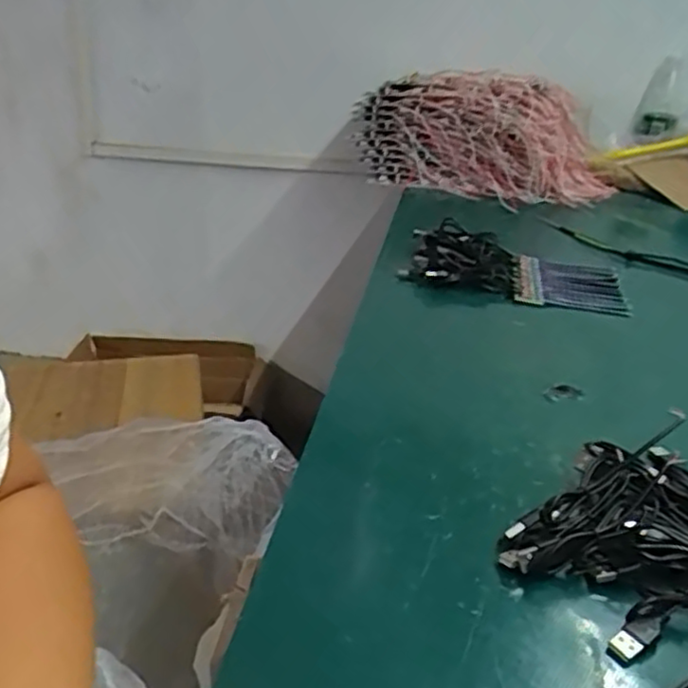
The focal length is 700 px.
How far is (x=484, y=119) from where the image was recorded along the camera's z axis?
112.6 centimetres

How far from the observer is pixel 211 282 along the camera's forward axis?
6.024 feet

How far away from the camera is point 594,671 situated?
34.3 centimetres

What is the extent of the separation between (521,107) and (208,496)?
820 millimetres

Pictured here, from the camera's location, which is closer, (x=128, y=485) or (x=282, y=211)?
(x=128, y=485)

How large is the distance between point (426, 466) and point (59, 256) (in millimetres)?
1332

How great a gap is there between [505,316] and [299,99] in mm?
739

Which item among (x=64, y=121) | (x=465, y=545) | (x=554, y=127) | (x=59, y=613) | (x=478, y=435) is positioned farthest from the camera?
(x=64, y=121)

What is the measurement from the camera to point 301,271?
5.681 feet

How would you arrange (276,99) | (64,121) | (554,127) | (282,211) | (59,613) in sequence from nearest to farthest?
(59,613)
(554,127)
(276,99)
(64,121)
(282,211)

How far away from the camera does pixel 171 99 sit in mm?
1460

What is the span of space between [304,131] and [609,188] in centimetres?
56.8

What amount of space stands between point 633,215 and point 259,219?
0.908m

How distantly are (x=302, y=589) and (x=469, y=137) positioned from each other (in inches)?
37.06

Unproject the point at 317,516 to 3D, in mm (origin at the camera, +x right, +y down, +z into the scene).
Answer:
(-16, 106, 428)

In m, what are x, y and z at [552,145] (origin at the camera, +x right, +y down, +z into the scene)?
(0.330, -0.315, 1.110)

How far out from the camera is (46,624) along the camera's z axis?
0.862 ft

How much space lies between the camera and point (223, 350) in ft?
5.661

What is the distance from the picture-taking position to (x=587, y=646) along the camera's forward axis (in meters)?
0.358

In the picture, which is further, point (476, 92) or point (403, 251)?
point (476, 92)

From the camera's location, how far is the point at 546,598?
0.394 meters

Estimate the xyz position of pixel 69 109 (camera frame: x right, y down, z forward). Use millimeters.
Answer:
(-586, -501, 1492)
